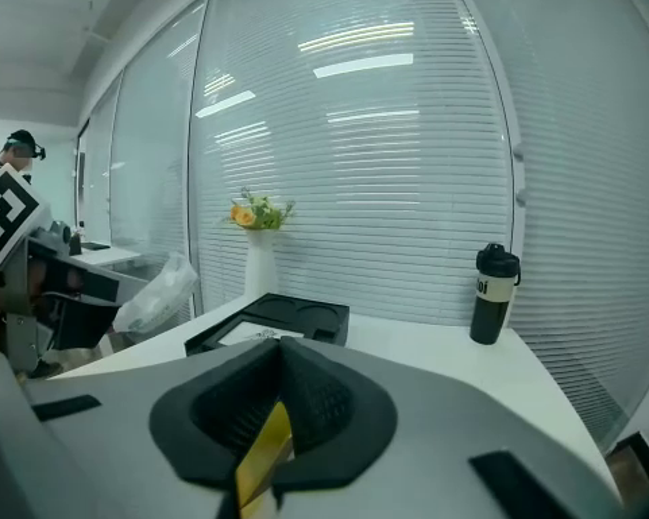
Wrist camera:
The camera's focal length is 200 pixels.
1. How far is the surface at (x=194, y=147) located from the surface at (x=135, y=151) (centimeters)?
61.0
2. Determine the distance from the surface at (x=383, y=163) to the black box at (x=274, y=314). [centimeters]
44.5
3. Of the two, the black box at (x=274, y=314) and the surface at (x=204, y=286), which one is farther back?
surface at (x=204, y=286)
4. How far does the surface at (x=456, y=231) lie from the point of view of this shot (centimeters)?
47.4
